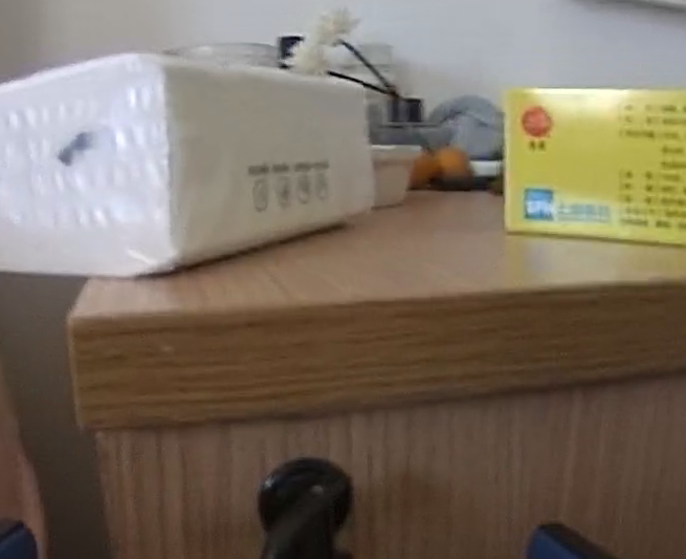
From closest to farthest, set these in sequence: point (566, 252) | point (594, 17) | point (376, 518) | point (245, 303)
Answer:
point (245, 303)
point (376, 518)
point (566, 252)
point (594, 17)

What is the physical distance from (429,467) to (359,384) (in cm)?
3.4

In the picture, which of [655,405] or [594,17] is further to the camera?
[594,17]

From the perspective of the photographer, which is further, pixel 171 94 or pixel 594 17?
pixel 594 17

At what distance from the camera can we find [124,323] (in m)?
0.155

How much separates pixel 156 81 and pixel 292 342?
0.075 m

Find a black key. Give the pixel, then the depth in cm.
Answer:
(305, 522), 15.5 cm

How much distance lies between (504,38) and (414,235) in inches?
17.57

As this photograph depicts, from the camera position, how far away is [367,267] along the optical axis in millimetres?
206

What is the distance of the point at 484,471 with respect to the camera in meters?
0.191

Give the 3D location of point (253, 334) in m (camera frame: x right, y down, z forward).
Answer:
(-0.019, 0.011, 0.162)

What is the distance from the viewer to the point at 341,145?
284mm

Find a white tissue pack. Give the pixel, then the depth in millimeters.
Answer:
(161, 166), 189 millimeters

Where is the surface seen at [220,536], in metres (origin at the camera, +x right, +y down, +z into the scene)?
(-0.029, 0.061, 0.177)

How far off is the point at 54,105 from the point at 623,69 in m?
0.623

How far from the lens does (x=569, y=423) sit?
0.195 m

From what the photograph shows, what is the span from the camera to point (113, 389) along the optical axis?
0.157 meters

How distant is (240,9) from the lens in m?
0.589

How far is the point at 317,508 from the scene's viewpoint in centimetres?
15.9
